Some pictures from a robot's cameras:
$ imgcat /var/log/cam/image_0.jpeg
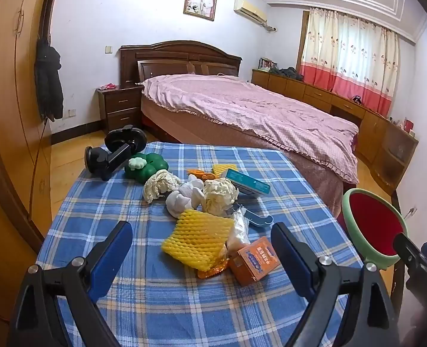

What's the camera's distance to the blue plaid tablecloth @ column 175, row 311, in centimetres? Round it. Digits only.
17
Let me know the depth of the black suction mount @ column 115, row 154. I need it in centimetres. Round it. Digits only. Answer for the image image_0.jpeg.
36
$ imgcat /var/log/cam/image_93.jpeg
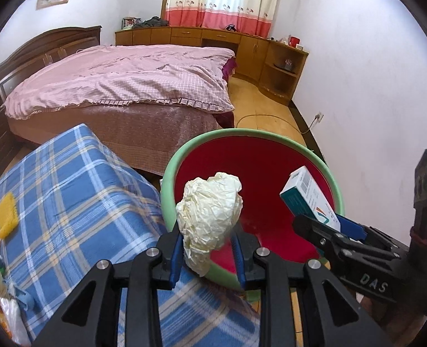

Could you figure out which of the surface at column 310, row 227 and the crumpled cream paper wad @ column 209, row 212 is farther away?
surface at column 310, row 227
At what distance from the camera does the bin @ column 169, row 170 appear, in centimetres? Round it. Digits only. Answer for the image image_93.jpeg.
19
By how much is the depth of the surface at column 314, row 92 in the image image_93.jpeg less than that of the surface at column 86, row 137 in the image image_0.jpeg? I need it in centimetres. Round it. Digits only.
31
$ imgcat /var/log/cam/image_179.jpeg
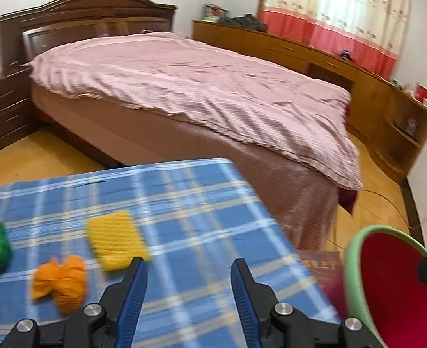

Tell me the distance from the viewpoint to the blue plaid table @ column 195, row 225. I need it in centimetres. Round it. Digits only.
30
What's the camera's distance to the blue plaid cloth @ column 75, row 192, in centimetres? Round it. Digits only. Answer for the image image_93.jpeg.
18
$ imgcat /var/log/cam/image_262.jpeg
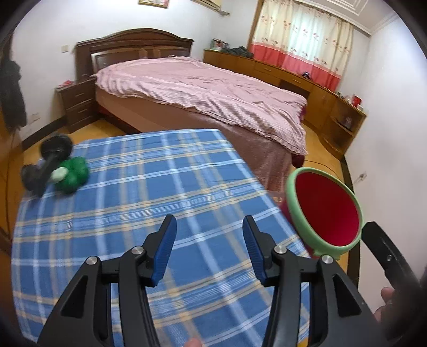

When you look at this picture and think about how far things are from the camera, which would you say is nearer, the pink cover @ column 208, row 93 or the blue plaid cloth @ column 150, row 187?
blue plaid cloth
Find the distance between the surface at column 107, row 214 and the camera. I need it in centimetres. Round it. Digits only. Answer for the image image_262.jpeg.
23
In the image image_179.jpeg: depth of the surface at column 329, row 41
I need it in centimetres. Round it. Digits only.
250
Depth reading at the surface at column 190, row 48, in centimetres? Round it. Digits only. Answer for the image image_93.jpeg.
139
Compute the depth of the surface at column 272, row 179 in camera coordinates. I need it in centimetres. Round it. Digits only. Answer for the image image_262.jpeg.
79
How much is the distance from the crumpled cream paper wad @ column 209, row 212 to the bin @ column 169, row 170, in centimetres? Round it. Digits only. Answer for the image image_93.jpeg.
11
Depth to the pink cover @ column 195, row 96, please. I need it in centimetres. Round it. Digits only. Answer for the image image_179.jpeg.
87
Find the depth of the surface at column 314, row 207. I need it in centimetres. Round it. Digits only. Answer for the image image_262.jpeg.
45
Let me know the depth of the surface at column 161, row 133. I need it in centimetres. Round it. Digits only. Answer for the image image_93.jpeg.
61
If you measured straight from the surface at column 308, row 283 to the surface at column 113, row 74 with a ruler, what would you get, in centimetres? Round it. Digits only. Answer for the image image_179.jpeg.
120
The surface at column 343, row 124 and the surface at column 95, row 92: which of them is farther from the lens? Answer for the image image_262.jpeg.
surface at column 343, row 124
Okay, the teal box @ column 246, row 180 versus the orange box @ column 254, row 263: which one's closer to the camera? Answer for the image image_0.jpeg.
orange box
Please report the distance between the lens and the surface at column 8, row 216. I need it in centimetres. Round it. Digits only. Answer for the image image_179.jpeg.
24
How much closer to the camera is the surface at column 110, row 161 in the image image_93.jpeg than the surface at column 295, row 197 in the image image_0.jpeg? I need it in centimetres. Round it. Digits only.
12
